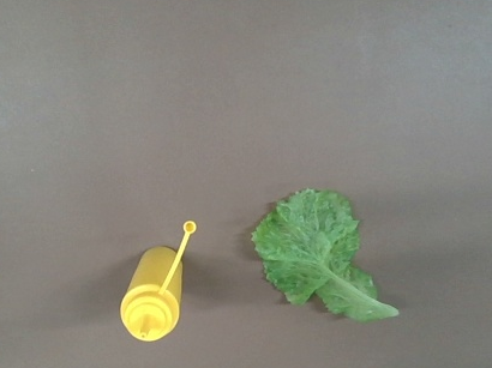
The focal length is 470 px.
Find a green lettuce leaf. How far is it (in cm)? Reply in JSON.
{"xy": [307, 240], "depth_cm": 48.7}
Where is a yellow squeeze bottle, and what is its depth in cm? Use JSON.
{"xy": [150, 308], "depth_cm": 36.1}
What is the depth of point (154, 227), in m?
0.50
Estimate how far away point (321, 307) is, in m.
0.53
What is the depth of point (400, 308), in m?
0.53
